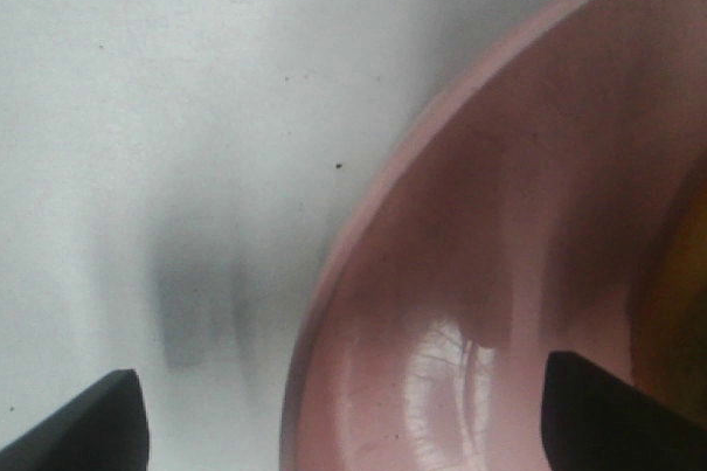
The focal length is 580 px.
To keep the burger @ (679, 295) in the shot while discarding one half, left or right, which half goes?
left
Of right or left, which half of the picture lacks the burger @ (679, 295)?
left
